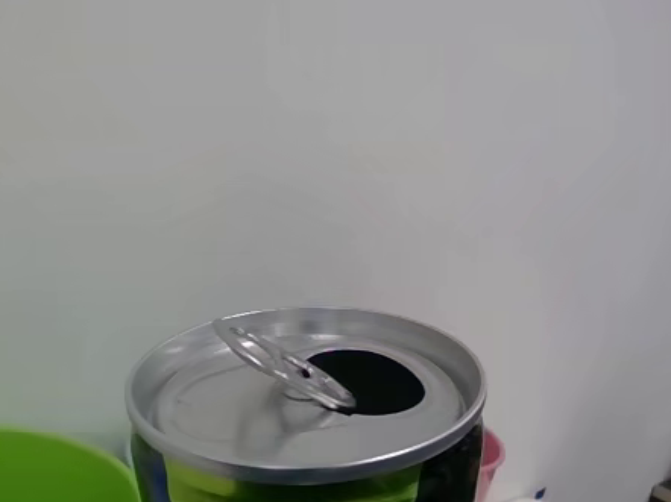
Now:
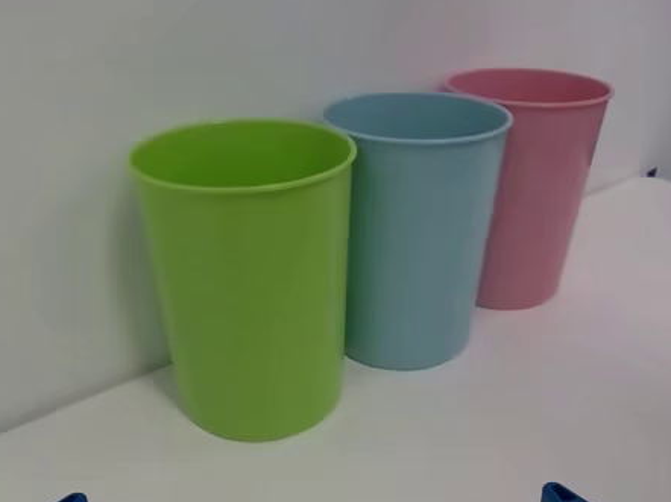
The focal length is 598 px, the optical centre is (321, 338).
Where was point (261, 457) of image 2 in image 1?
out of view
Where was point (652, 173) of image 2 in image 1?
[540, 494]
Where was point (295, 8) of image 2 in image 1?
[131, 305]
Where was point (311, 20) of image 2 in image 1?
[152, 320]
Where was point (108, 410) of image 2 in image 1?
out of view
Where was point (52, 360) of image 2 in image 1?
out of view
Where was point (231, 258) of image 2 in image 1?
out of view
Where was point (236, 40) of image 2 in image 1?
[36, 332]
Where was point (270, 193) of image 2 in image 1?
out of view
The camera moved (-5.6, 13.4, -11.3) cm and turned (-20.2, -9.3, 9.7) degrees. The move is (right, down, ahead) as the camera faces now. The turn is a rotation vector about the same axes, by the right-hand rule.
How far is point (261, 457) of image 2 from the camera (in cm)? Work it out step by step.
Same point in image 1: out of view, so can't triangulate
Depth ≈ 48.7 cm
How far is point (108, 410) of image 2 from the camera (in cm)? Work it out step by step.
Same point in image 1: out of view, so can't triangulate
Depth ≈ 53.6 cm
